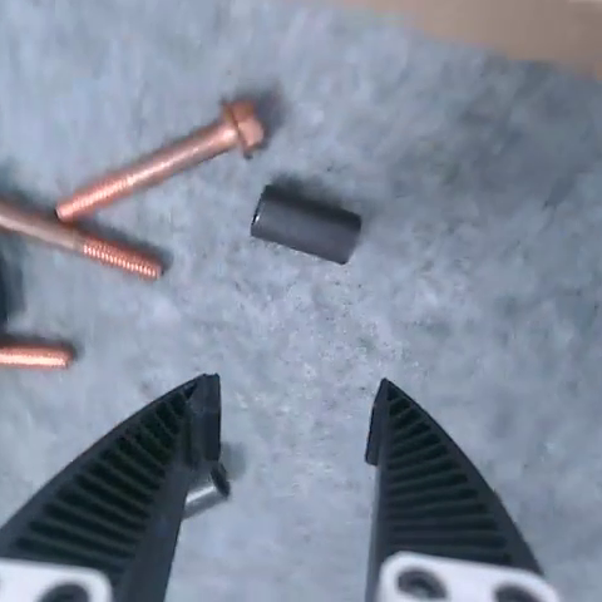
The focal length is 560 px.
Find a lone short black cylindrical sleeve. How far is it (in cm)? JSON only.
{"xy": [306, 225], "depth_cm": 18.2}
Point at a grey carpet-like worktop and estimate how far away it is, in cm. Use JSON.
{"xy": [504, 289], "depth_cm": 20.5}
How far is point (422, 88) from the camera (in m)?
0.187
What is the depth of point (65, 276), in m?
0.204
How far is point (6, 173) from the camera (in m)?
0.194
